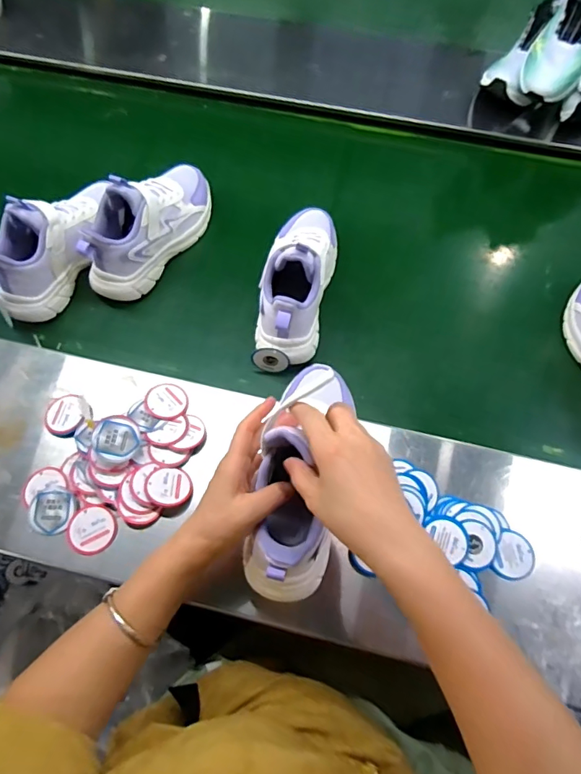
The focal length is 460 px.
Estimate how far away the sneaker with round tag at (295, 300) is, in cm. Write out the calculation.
Edge pixels: (312, 207), (275, 373)
True size across the line of sight ≈ 22.4 cm
Size in the image = √((312 - 275)² + (373 - 207)²) = 170 px
Depth = focal length × true size / size in the image = 460 × 22.4 / 170 = 60.6 cm
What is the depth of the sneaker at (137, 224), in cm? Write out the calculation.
Edge pixels: (199, 169), (89, 286)
True size across the line of sight ≈ 22.4 cm
Size in the image = √((199 - 89)² + (286 - 169)²) = 161 px
Depth = focal length × true size / size in the image = 460 × 22.4 / 161 = 64.0 cm
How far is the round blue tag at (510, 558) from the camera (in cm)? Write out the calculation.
Edge pixels: (521, 534), (507, 580)
True size across the line of sight ≈ 5.1 cm
Size in the image = √((521 - 507)² + (580 - 534)²) = 48 px
Depth = focal length × true size / size in the image = 460 × 5.1 / 48 = 48.9 cm
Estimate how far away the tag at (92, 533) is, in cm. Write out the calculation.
Edge pixels: (66, 530), (117, 530)
True size across the line of sight ≈ 5.4 cm
Size in the image = 117 - 66 = 51 px
Depth = focal length × true size / size in the image = 460 × 5.4 / 51 = 48.7 cm
